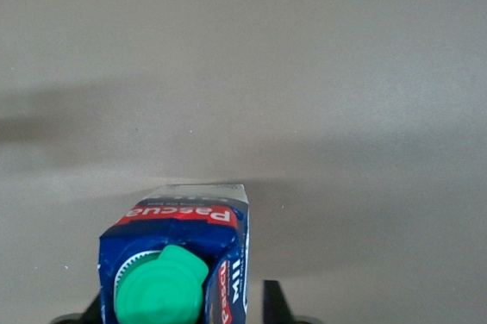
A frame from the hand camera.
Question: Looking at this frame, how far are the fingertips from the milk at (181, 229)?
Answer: 5.8 cm.

